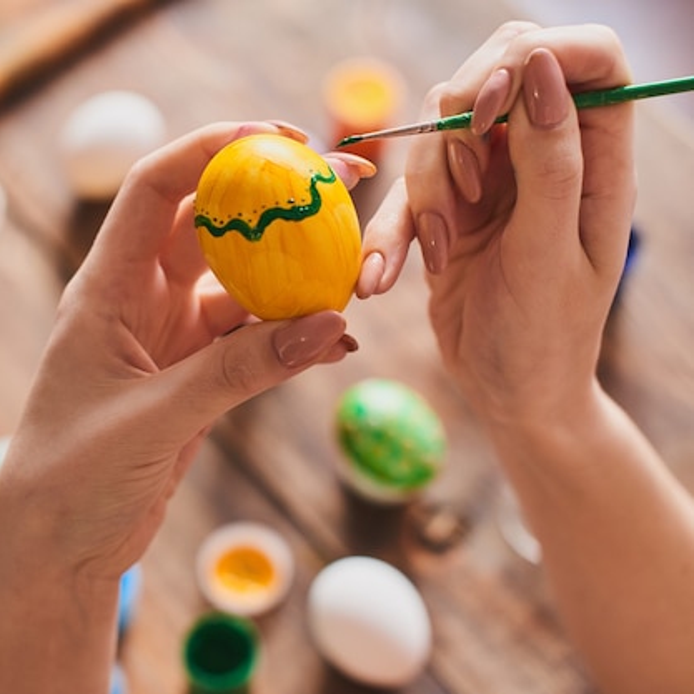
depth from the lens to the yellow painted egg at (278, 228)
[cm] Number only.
48.4

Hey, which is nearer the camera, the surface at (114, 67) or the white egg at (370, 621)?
white egg at (370, 621)

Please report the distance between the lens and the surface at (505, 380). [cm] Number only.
54.9

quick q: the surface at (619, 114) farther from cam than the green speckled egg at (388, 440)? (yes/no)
No.

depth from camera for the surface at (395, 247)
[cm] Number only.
51.2

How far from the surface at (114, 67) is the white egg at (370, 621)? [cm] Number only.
30.2

